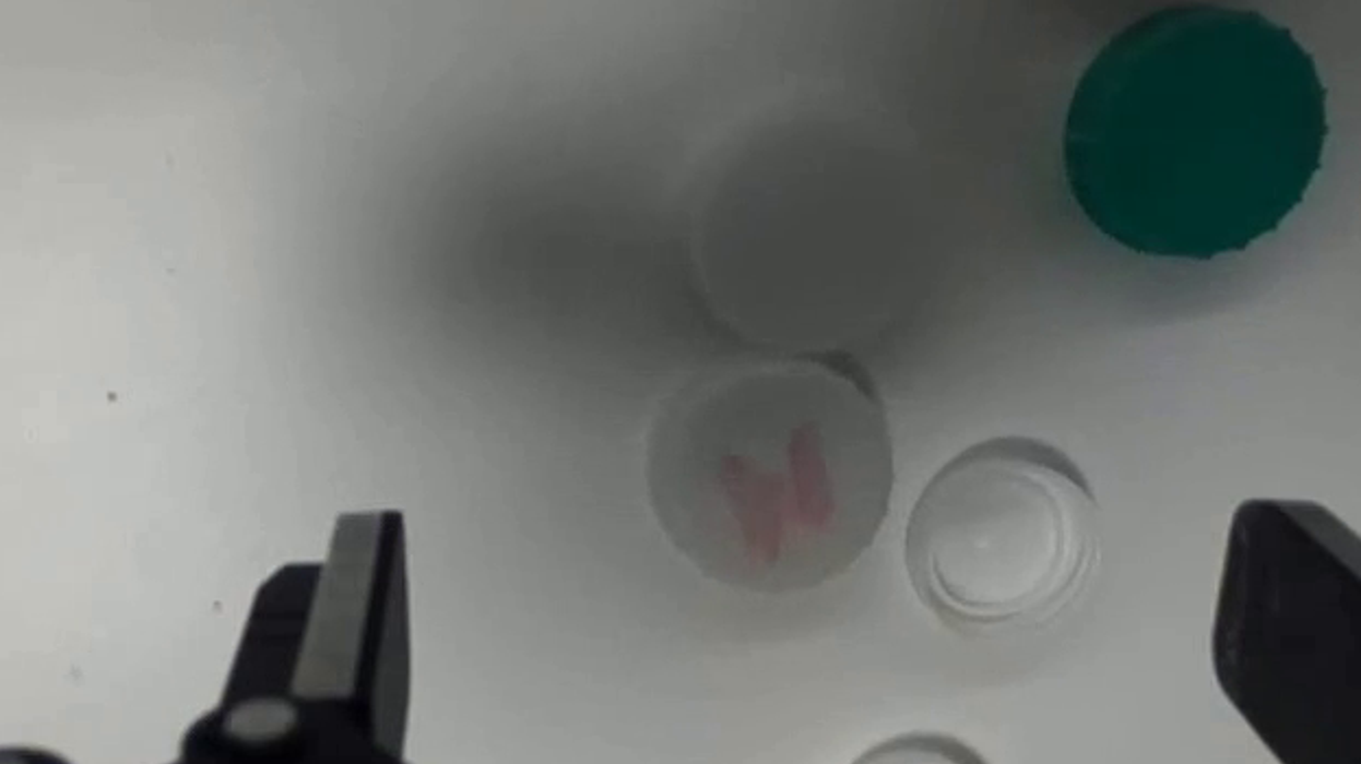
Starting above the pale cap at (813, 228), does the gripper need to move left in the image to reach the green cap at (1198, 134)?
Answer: no
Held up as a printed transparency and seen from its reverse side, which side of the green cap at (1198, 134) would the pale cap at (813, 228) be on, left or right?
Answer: right
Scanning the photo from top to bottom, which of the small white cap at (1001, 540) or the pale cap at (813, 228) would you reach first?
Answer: the pale cap
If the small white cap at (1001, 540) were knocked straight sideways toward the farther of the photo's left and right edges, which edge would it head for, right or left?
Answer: left
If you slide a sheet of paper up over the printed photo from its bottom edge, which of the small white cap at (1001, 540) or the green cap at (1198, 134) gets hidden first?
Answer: the small white cap
